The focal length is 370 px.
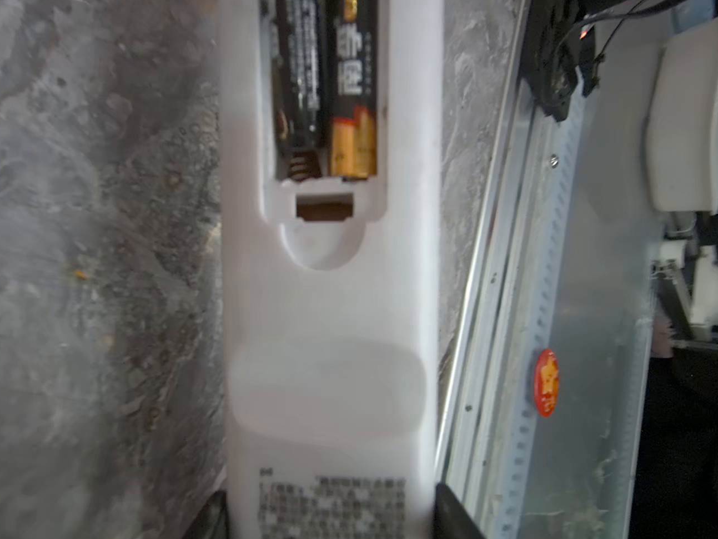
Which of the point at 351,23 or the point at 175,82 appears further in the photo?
the point at 175,82

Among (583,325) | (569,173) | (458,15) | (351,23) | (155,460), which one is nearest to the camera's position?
(351,23)

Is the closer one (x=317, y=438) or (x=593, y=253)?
(x=317, y=438)

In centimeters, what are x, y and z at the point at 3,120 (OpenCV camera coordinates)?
(-7.9, -3.1, 7.9)

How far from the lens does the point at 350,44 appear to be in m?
0.07

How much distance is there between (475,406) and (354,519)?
7.02 inches

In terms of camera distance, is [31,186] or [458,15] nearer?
[31,186]

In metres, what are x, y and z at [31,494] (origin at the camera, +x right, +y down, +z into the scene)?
(-0.078, 0.050, 0.079)

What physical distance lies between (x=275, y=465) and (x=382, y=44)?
0.08 m

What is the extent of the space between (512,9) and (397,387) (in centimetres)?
27.1

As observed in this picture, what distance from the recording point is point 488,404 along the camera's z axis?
248 mm

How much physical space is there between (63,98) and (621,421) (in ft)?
2.02

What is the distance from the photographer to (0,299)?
0.08 m

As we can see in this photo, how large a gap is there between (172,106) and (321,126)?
2.21 inches

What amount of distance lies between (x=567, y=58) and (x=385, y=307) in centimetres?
31.0

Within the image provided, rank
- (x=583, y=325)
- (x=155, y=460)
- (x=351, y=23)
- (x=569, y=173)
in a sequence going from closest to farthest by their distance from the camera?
(x=351, y=23) < (x=155, y=460) < (x=569, y=173) < (x=583, y=325)

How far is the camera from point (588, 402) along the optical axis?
395mm

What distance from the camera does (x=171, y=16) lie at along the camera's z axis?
0.11m

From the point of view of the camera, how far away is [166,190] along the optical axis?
10.4 cm

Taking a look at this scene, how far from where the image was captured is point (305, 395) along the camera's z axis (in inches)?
3.01

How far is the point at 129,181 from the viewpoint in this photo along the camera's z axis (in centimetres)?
9.7

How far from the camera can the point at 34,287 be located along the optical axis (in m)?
0.08

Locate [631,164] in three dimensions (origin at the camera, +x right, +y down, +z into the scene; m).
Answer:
(0.329, -0.117, 0.495)
